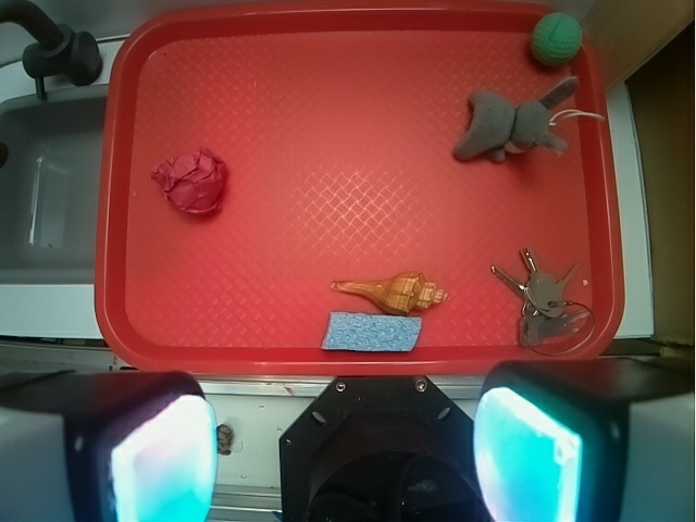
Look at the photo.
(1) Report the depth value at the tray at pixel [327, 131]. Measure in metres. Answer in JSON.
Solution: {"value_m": 0.300}
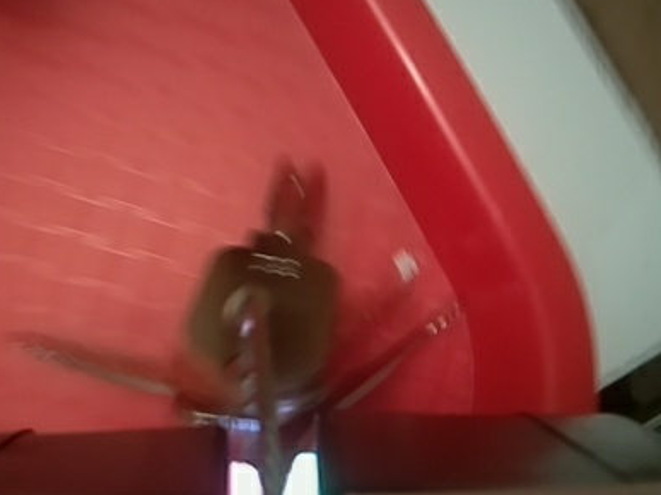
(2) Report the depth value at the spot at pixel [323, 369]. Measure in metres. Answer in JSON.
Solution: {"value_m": 0.115}
